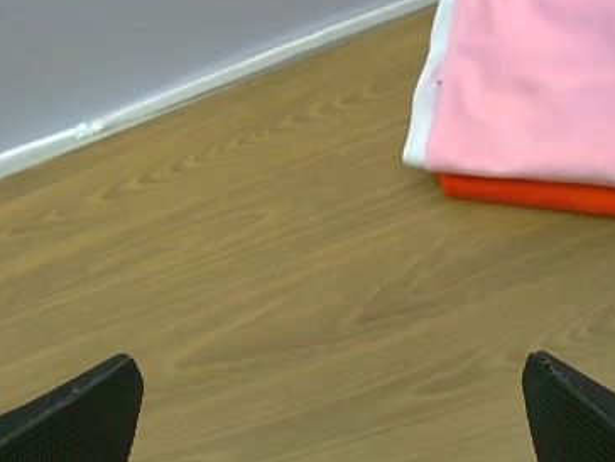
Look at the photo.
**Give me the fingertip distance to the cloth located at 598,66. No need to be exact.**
34 centimeters

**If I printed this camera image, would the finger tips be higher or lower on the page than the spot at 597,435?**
higher

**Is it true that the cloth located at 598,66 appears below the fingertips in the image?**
no

